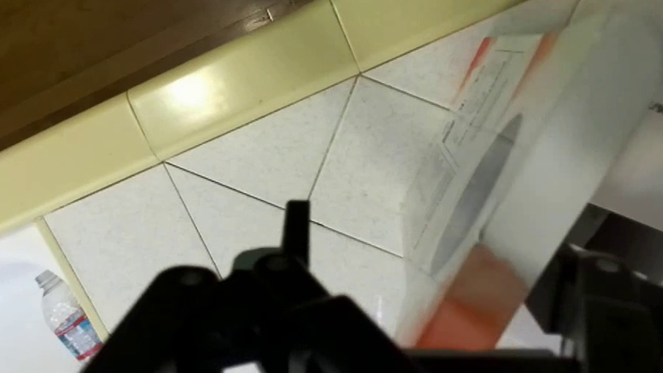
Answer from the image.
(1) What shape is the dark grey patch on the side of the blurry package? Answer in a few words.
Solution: A rounded oval
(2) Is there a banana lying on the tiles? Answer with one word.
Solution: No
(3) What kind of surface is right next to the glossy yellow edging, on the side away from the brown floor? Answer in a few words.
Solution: White tiled countertop
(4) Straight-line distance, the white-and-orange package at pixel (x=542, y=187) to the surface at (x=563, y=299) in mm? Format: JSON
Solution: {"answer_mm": 27}
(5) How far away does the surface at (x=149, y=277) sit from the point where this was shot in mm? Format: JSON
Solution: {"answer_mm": 410}
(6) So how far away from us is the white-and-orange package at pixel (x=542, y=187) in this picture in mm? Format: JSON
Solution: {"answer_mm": 135}
